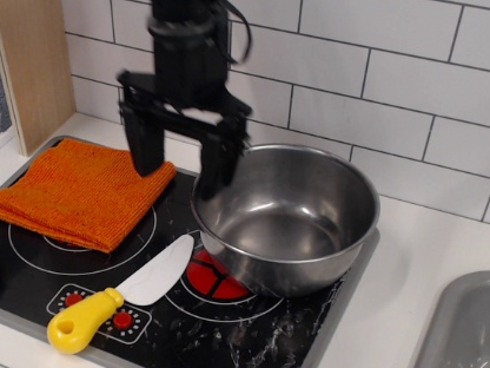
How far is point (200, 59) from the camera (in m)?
0.438
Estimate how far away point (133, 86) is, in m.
0.470
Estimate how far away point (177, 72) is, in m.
0.437
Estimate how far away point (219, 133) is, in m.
0.445
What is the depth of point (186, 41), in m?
0.418
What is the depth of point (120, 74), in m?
0.480
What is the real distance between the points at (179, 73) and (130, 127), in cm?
6.2
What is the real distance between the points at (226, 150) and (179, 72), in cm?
5.6
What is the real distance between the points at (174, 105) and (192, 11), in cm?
6.0
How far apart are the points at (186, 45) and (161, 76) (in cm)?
3.0
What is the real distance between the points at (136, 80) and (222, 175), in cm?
8.4
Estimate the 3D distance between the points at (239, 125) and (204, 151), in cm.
2.8
